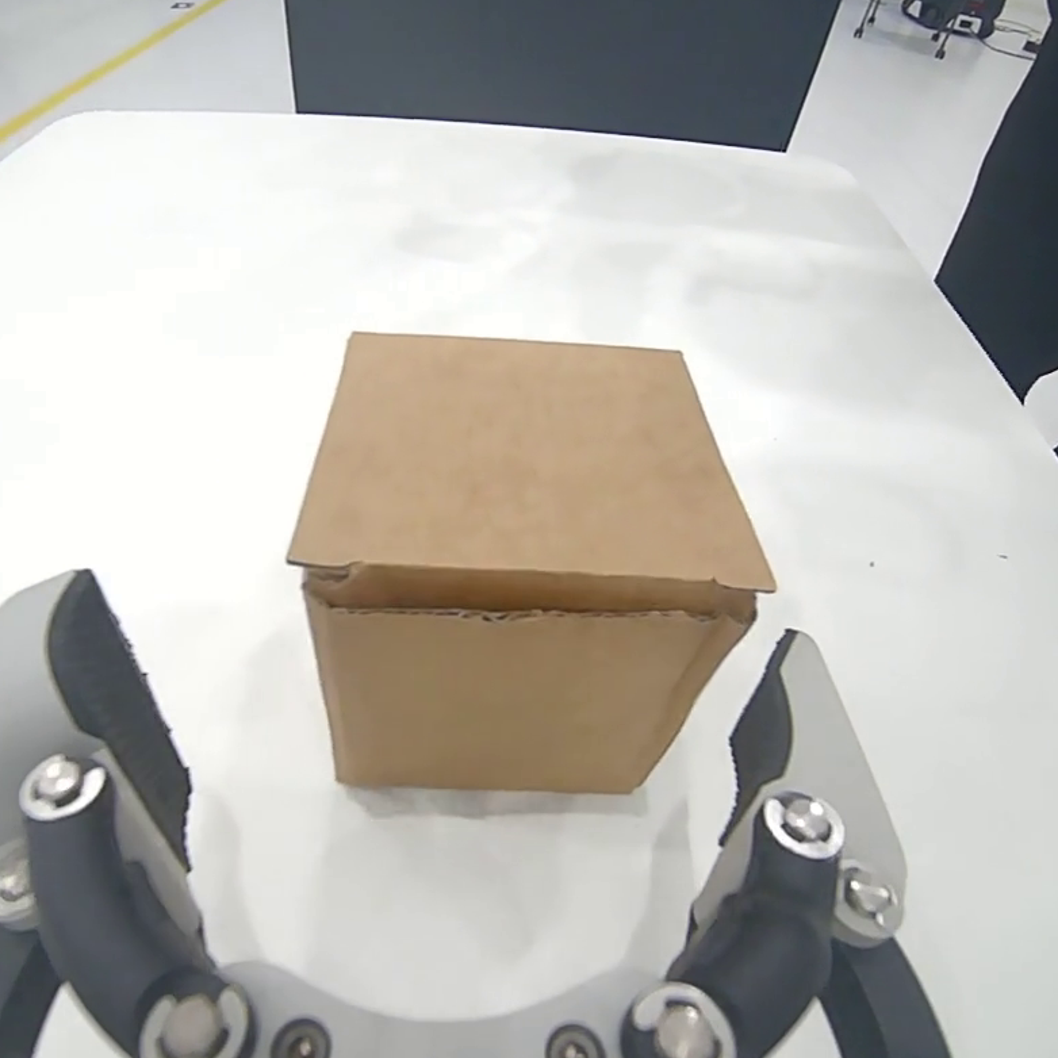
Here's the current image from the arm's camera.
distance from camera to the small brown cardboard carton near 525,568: 10.1 cm
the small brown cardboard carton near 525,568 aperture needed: 8.0 cm
